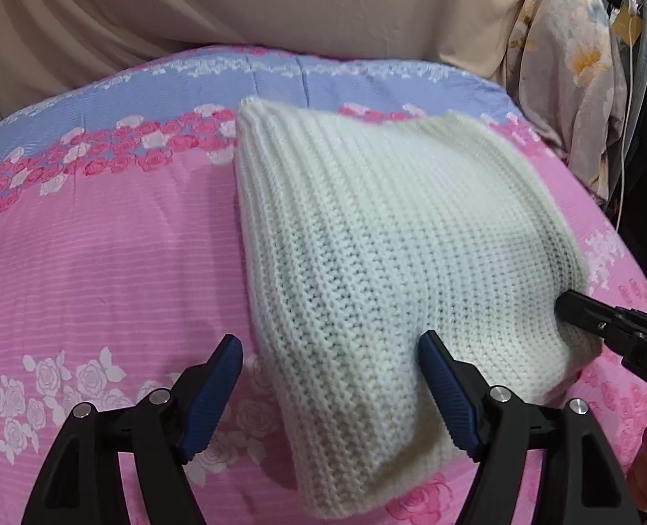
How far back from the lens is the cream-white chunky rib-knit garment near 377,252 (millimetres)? Approximately 124 millimetres.
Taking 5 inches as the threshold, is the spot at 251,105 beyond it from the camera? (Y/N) Y.
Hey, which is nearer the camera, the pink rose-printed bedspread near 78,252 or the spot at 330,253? The spot at 330,253.
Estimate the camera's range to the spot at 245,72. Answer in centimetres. Approximately 37.5 centimetres.
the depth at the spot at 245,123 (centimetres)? Approximately 17.0 centimetres.
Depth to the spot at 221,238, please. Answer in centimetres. Approximately 19.7 centimetres.
